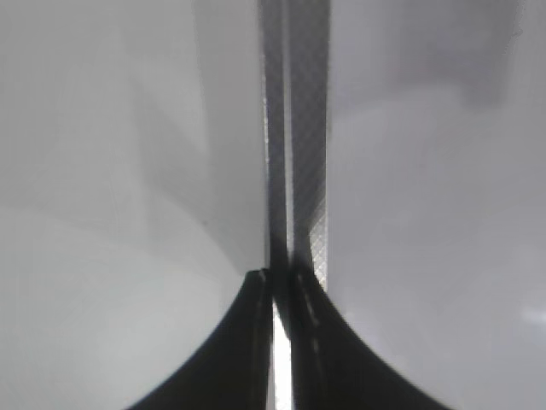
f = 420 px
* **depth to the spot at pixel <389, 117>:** 140 mm
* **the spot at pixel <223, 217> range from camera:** 151 mm
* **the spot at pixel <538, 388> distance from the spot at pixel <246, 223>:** 145 mm
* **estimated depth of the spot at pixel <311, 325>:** 87 mm
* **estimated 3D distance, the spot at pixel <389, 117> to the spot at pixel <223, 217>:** 67 mm
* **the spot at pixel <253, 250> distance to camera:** 156 mm
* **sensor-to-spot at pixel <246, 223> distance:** 152 mm
